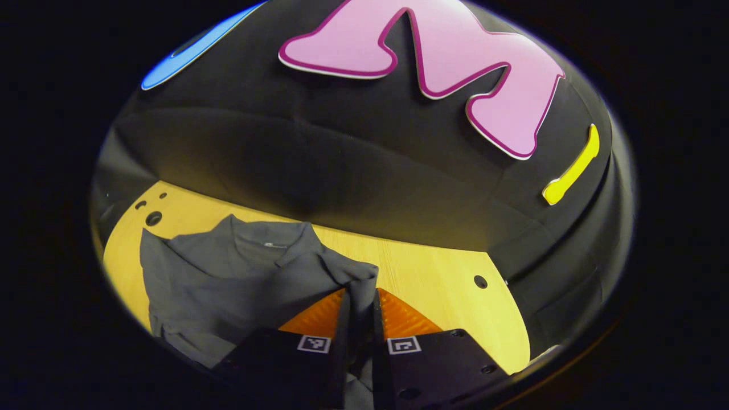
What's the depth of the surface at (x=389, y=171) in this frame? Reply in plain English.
The estimated depth of the surface at (x=389, y=171) from the camera is 8.9 in.

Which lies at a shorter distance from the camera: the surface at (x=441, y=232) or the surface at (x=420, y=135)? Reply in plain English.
Weighing the surface at (x=441, y=232) against the surface at (x=420, y=135) for camera distance, the nearer is the surface at (x=420, y=135).

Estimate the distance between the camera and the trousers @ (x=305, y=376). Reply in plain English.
I can't tell, because I don't see any trousers.

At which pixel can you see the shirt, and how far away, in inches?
(x=228, y=279), 5.9 in

